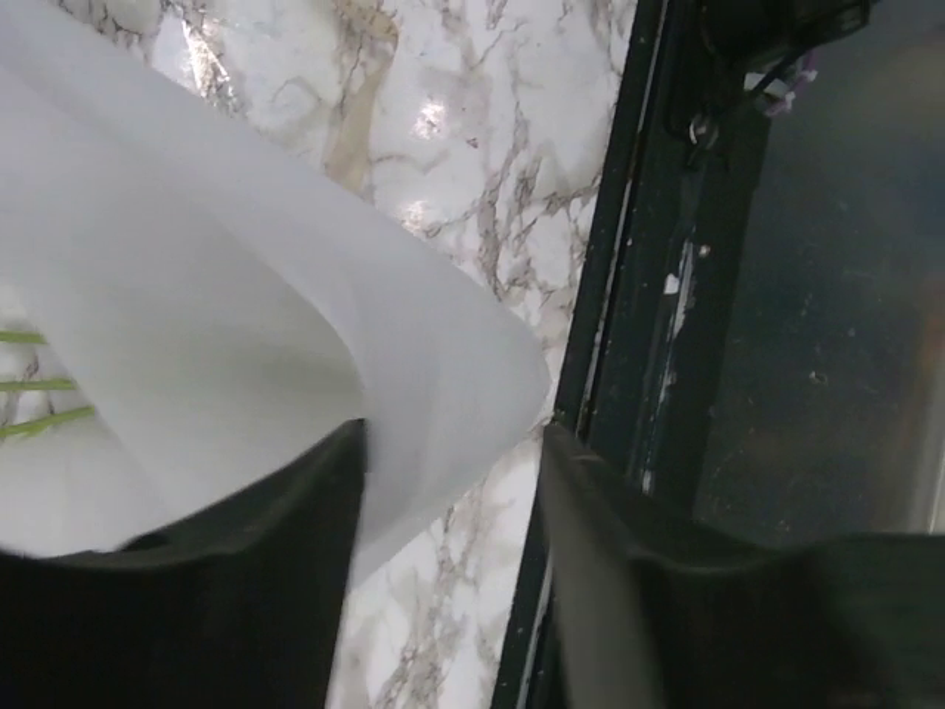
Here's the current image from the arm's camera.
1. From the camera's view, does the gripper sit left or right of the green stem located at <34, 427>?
right
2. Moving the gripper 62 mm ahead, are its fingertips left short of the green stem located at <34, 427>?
yes
